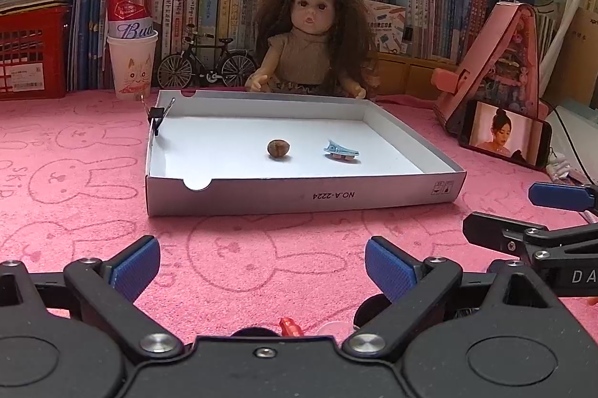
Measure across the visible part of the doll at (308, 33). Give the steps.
Actual size ≈ 18.1 cm
Edge pixels: (257, 26), (372, 43)
Apparent size = sqrt((372 - 257)^2 + (43 - 26)^2) = 116 px
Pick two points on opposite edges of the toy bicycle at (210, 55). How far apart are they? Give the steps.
Actual size ≈ 14.3 cm
Edge pixels: (164, 58), (248, 54)
Apparent size = sqrt((248 - 164)^2 + (58 - 54)^2) = 84 px
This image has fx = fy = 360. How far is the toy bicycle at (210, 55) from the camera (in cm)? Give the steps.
Depth = focal length * actual size / apparent size = 360 * 14.3 / 84 = 61.3 cm
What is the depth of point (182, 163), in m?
0.334
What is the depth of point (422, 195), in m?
0.312
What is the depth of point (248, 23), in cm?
59.0
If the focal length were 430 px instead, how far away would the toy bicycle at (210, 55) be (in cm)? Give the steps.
Depth = focal length * actual size / apparent size = 430 * 14.3 / 84 = 73.2 cm
